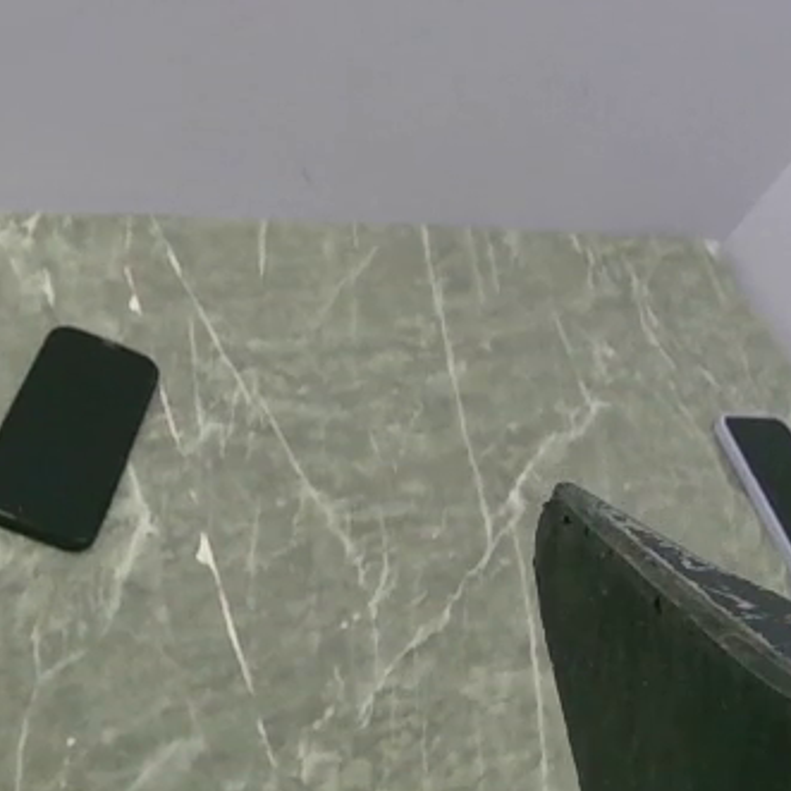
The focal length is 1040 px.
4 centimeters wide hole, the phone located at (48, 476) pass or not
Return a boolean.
False
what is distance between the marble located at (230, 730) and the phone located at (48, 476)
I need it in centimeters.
17.4 centimeters
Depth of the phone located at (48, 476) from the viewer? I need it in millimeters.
592 millimeters
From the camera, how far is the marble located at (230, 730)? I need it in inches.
21.3 inches
